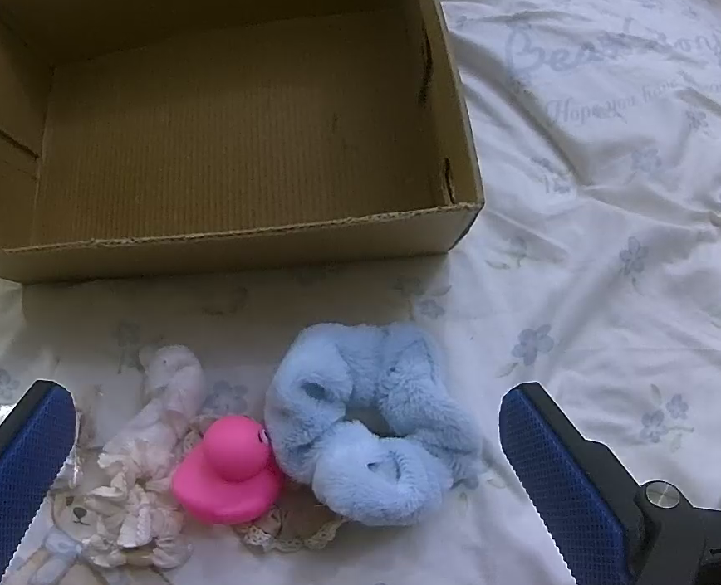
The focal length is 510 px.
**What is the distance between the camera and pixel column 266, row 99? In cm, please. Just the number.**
30.7

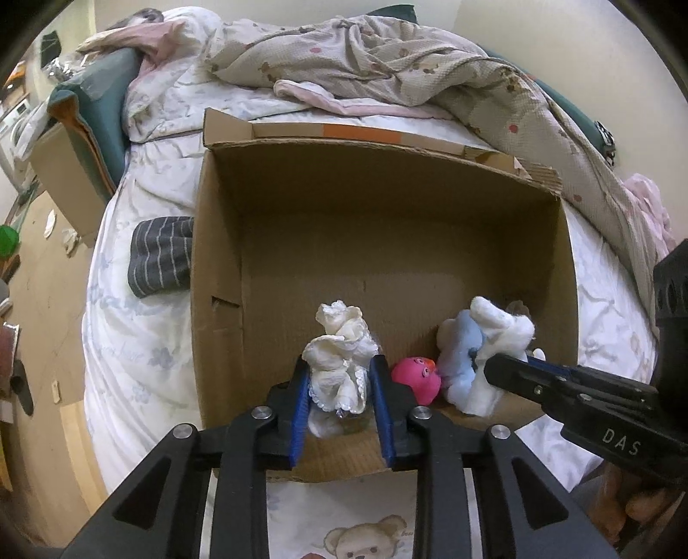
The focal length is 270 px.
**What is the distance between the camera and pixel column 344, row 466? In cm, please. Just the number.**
12.4

